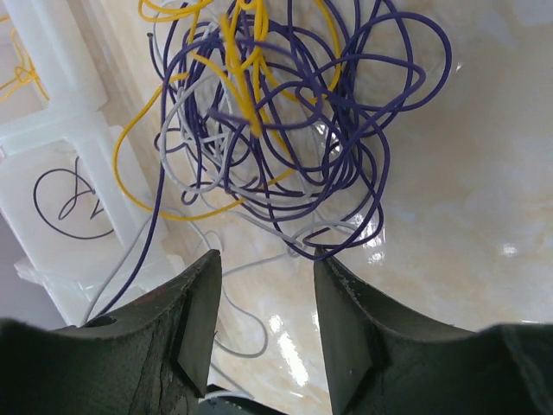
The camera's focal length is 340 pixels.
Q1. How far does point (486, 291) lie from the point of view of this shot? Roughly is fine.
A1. Somewhere near 6 inches.

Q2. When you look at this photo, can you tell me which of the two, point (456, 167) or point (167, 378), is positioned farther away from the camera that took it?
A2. The farther one is point (456, 167).

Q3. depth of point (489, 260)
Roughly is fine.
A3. Looks like 5 inches.

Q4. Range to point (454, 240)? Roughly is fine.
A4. It's 6 inches away.

